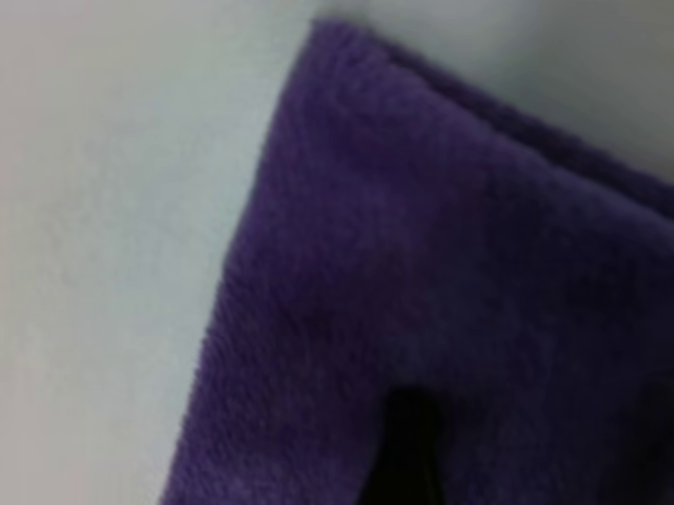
How distant is the spot at (277, 316) from the spot at (56, 78) (mm)? -> 59 millimeters.
Where along the depth axis is the spot at (277, 316), counting from the camera (mm)? -> 121 millimeters.
Tell me the distance from the viewpoint to the spot at (532, 177). Measure in mm. -> 112 millimeters.
I need the actual distance from the spot at (75, 112) to the spot at (478, 193), not the on-screen one. Measure in mm. -> 74 millimeters.
Depth to the spot at (587, 144), please. Measure in mm. -> 113 millimeters.
Quick one: depth of the spot at (478, 193) (mm)? -> 113 millimeters.
